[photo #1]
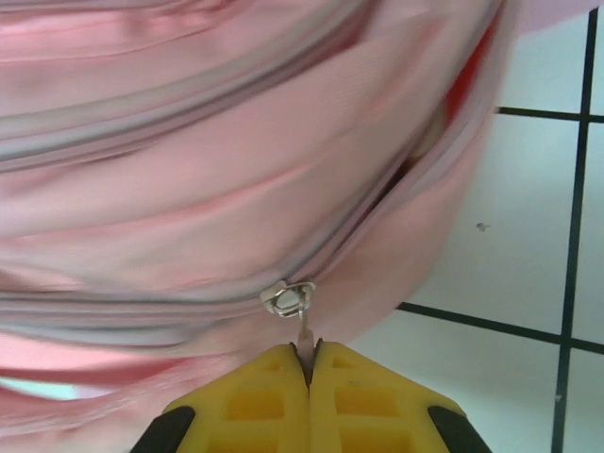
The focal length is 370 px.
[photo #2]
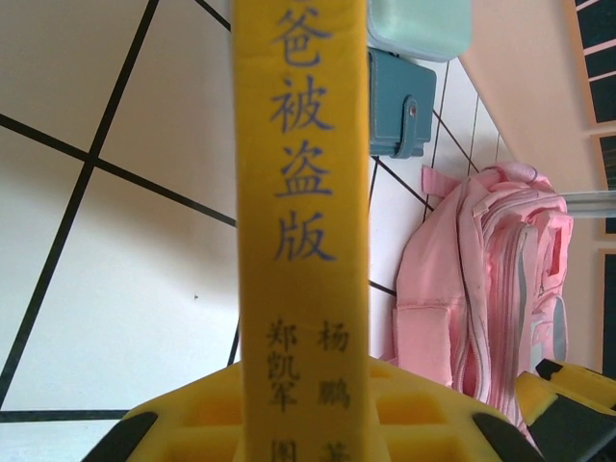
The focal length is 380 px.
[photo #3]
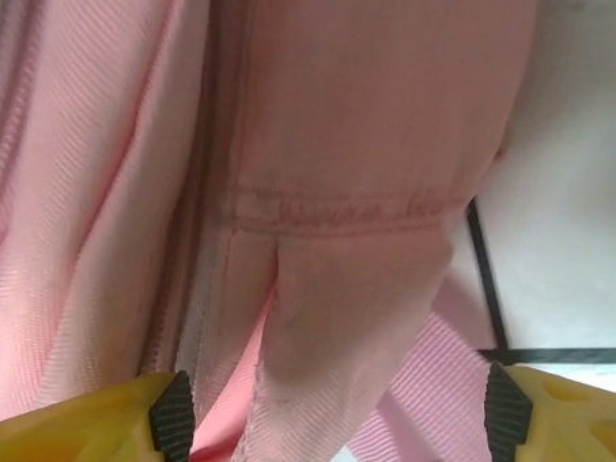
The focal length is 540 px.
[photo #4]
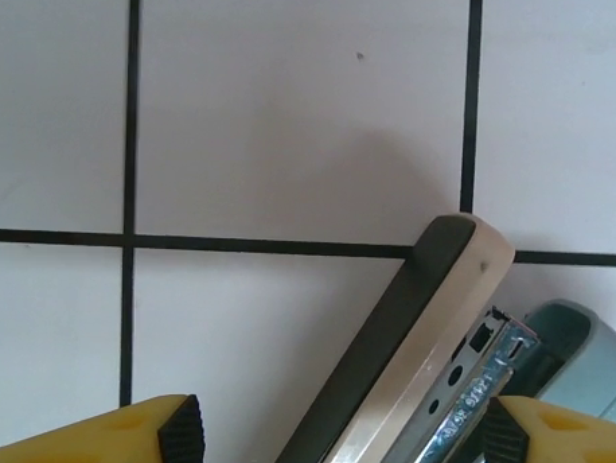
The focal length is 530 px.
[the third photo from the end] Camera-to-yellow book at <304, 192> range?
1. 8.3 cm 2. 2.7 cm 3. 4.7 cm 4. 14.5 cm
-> 3.
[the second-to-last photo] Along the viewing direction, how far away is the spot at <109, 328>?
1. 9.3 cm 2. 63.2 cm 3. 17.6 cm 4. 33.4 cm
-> 1.
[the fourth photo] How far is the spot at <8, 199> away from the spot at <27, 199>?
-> 0.6 cm
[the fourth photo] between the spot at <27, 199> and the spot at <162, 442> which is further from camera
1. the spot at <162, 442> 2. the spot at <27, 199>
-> 2.
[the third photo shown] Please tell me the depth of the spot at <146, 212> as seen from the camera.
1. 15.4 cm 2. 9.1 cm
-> 2.
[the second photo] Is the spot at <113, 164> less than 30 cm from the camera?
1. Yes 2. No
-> 1.
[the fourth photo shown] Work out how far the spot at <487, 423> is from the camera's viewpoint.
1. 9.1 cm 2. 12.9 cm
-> 1.
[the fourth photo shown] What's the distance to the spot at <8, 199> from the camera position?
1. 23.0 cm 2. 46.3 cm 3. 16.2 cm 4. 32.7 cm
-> 3.
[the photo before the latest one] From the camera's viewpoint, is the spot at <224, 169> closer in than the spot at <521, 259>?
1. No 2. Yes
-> 2.
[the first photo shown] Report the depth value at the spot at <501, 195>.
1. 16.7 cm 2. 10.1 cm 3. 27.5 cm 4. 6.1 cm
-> 1.
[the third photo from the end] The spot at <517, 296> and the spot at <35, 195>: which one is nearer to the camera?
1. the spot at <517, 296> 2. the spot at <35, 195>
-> 2.
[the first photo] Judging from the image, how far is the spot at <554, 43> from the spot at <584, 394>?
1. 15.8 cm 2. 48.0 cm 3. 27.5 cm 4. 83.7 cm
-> 1.
